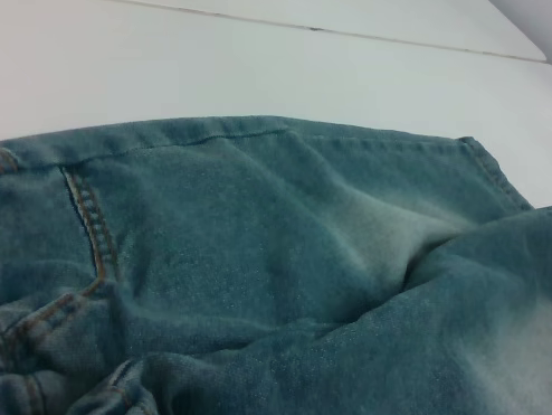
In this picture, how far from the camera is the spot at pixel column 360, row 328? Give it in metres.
approximately 0.308 m
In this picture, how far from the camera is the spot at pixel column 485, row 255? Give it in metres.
approximately 0.410 m
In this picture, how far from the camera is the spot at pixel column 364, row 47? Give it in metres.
approximately 0.623 m
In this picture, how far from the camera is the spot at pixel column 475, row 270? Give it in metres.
approximately 0.385 m
